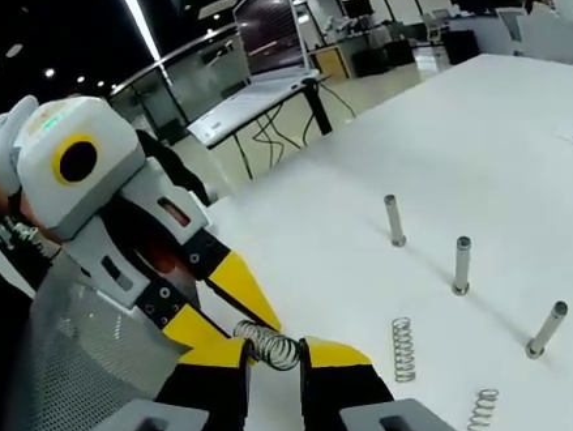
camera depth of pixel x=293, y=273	0.312m
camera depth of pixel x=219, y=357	0.089m
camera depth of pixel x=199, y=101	5.276m
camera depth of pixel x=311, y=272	0.301m
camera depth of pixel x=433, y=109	0.507m
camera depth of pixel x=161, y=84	4.888m
